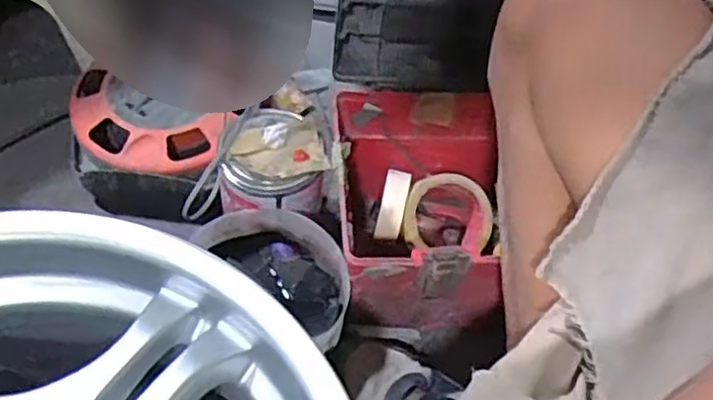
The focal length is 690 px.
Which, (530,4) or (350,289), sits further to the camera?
(350,289)

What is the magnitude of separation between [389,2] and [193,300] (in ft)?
1.03

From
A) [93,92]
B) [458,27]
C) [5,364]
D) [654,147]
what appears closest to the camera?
[654,147]

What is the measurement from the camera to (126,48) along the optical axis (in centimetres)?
80.0

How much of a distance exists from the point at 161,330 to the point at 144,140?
287 millimetres

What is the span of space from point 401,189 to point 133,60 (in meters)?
0.35

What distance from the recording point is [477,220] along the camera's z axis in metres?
0.73

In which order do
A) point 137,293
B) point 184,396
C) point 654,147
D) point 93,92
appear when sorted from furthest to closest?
1. point 93,92
2. point 137,293
3. point 184,396
4. point 654,147

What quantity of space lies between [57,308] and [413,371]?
0.31 metres

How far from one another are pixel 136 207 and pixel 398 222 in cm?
28.0

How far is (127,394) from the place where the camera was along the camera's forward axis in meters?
0.46

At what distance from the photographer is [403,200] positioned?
28.04 inches

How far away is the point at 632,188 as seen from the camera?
381mm

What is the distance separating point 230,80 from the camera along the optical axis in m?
0.80

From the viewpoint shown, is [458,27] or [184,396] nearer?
[184,396]

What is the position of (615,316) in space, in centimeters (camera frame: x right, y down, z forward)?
(14.7, 6.6, 39.2)

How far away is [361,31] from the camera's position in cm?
64.7

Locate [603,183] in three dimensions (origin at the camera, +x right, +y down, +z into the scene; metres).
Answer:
(0.139, -0.009, 0.387)

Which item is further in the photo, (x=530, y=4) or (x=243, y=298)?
(x=243, y=298)

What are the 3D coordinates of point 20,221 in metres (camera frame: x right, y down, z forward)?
(-0.231, 0.015, 0.472)

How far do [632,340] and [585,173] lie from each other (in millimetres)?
103

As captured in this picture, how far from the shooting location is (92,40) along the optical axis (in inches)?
31.24

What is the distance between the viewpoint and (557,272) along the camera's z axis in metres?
0.42
